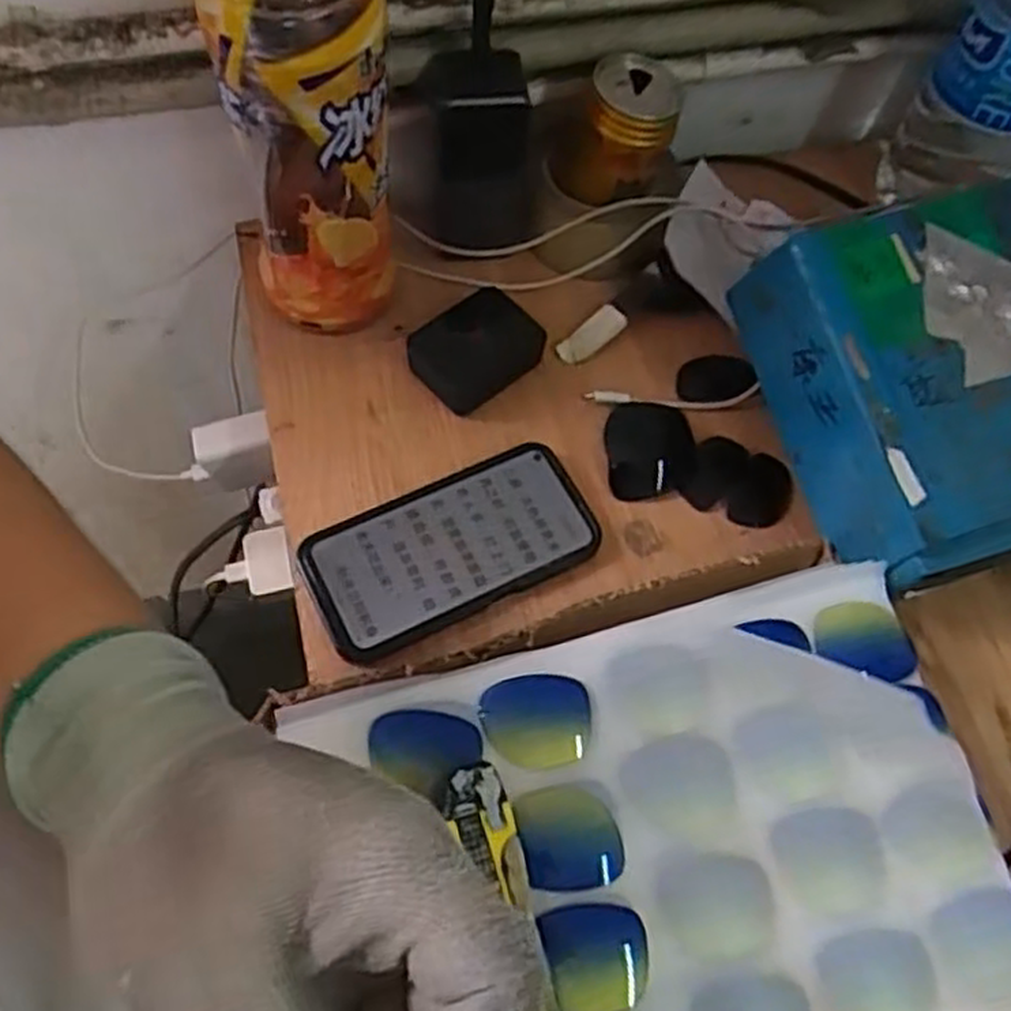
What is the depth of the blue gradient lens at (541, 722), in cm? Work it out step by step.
Opposite edges: (478, 716), (591, 716)
True size across the line of sight ~ 5.2 cm
Apparent size = 591 - 478 = 113 px
Focal length ~ 900 px
Depth = focal length * true size / apparent size = 900 * 5.2 / 113 = 41.4 cm
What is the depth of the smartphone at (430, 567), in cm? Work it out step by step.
Opposite edges: (319, 614), (579, 489)
True size across the line of sight ~ 16.5 cm
Apparent size = sqrt((579 - 319)**2 + (614 - 489)**2) = 288 px
Depth = focal length * true size / apparent size = 900 * 16.5 / 288 = 51.6 cm
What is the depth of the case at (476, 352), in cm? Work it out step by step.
Opposite edges: (425, 386), (528, 313)
True size across the line of sight ~ 7.9 cm
Apparent size = sqrt((528 - 425)**2 + (386 - 313)**2) = 126 px
Depth = focal length * true size / apparent size = 900 * 7.9 / 126 = 56.4 cm
